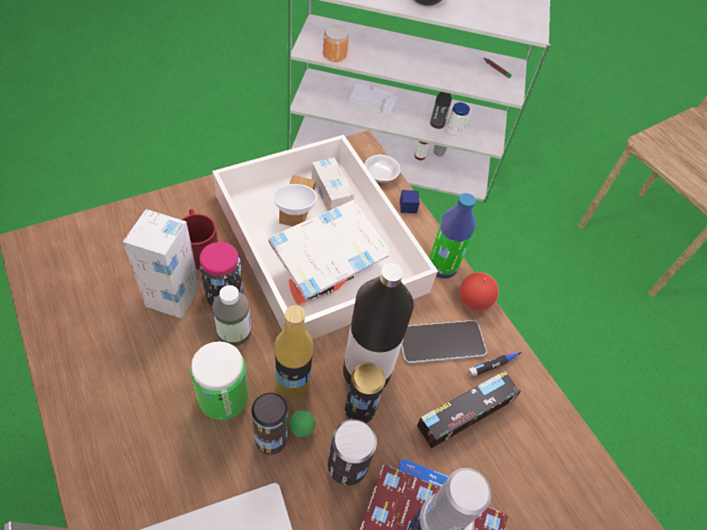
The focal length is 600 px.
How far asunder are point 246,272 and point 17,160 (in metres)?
1.703

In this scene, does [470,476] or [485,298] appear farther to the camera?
[485,298]

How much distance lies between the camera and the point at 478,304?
44.65 inches

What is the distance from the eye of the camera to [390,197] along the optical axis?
133.1 centimetres

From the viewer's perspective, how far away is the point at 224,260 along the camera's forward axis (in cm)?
103.9

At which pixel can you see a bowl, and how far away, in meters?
(295, 199), 1.232 meters

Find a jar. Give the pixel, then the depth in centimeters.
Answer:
(220, 269), 102.8 centimeters

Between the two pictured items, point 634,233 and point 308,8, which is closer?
point 308,8

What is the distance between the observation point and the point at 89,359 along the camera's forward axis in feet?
3.418

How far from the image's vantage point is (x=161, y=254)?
0.946 meters

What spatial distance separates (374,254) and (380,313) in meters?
0.313

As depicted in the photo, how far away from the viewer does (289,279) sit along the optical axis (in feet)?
3.703

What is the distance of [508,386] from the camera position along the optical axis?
1043 mm

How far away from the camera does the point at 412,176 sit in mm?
2520

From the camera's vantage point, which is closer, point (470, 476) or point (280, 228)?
point (470, 476)

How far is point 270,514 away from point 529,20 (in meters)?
1.729

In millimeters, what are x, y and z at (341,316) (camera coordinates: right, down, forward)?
(-22, 95, 1091)

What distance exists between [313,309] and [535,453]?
0.468 meters

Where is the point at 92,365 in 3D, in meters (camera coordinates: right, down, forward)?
(-0.451, 0.174, 1.037)

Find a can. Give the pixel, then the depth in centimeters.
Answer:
(458, 503), 67.8 centimeters
